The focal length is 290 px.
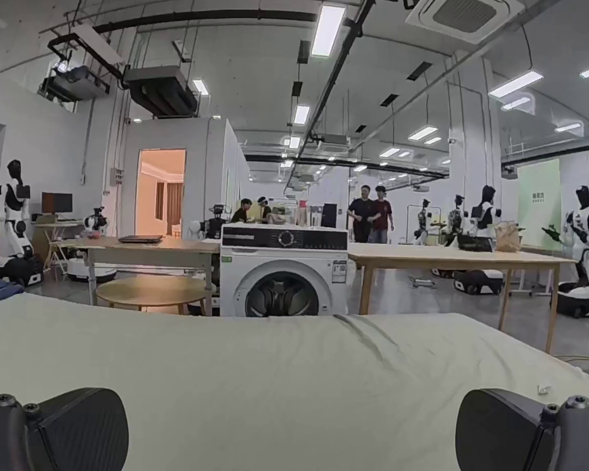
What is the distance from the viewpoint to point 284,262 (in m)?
1.30

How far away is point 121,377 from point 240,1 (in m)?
5.91

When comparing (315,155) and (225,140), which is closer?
(225,140)

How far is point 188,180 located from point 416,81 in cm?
679.3

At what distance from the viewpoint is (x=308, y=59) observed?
679.0cm

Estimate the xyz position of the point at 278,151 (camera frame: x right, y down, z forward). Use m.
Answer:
(-0.482, -2.615, 8.852)

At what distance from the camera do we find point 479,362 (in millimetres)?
548

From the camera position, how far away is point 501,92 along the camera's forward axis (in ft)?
12.91

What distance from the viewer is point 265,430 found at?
35.7cm

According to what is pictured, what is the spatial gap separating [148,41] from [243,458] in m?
7.43

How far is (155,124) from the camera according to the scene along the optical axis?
228.25 inches

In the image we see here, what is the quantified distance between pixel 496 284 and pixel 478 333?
3533 mm

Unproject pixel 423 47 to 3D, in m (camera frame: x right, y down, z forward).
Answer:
(3.054, -4.478, 5.624)

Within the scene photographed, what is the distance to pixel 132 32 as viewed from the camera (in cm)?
461.9

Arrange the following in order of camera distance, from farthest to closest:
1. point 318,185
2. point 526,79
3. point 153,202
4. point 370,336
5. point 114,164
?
1. point 318,185
2. point 153,202
3. point 114,164
4. point 526,79
5. point 370,336

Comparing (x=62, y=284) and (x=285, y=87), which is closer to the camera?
(x=62, y=284)

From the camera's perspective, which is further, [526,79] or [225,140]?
[225,140]

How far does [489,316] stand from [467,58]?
4679 mm

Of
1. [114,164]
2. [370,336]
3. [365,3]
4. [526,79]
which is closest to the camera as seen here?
[370,336]

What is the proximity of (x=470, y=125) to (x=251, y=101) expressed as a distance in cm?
633.0

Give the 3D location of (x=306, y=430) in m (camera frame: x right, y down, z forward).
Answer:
(0.018, 0.280, 0.362)

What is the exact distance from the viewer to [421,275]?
5088 millimetres

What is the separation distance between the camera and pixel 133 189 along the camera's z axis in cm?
580.7
